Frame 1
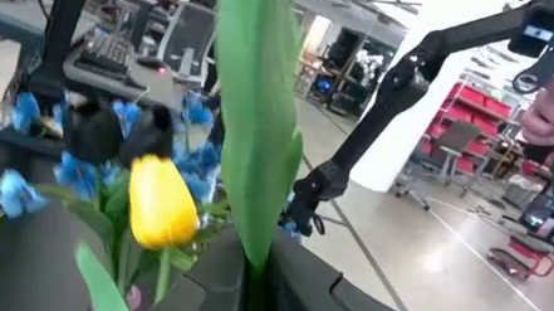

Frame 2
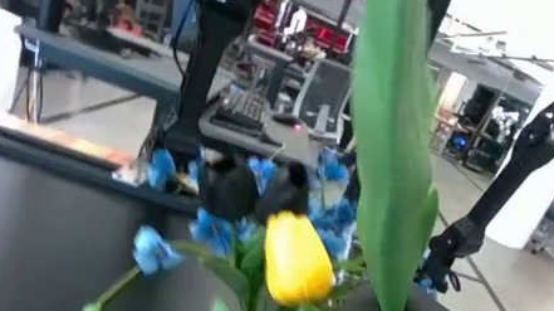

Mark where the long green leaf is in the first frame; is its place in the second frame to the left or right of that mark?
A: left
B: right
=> B: right
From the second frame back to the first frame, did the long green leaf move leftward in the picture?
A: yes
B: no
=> A: yes
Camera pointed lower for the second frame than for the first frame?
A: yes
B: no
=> B: no
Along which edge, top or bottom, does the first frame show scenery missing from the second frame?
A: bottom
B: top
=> A: bottom
